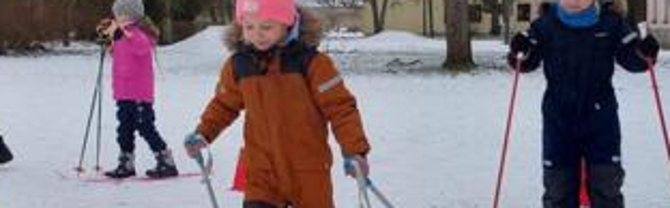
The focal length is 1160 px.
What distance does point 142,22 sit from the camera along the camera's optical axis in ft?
29.5

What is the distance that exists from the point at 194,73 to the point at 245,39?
1979cm

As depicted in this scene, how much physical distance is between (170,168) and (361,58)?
20.9 m

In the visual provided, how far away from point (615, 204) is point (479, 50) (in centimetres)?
2925

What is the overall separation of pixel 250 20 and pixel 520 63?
5.10ft

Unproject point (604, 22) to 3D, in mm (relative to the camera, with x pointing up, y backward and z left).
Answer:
(365, -5316, -1202)

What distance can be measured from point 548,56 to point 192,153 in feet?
5.91

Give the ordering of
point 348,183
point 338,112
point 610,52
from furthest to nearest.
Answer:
point 348,183, point 610,52, point 338,112

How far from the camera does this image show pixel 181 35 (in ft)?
135

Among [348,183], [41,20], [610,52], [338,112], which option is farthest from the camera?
[41,20]

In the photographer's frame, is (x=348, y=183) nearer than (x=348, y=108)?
No

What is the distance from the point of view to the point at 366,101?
16733 mm

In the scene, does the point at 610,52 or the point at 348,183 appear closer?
the point at 610,52

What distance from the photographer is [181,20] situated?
138 ft

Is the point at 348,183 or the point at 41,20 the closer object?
the point at 348,183

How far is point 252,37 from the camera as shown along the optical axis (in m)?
4.43

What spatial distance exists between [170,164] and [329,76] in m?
4.54

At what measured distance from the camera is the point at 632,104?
15.9 meters

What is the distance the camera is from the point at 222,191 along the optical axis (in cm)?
800

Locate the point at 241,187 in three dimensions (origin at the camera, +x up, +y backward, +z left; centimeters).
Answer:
(-35, -486, 39)

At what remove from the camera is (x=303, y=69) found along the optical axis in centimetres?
444

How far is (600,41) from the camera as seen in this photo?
5.29 meters

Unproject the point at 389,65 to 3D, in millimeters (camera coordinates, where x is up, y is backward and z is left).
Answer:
(859, -26073, -1209)
